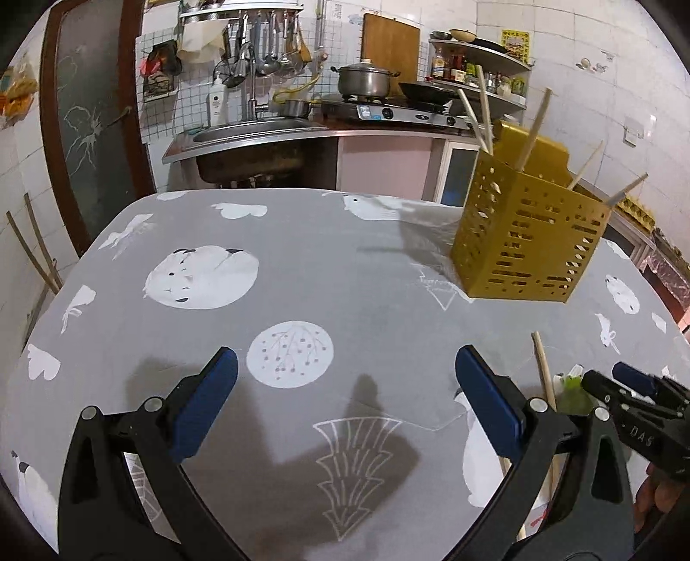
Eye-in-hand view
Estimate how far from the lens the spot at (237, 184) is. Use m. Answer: 1.008 meters.
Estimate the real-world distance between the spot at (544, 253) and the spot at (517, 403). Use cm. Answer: It's about 20.4 centimeters.
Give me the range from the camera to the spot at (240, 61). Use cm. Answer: 71.5 centimeters from the camera.
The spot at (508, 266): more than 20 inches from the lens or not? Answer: no
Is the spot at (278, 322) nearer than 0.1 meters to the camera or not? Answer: no
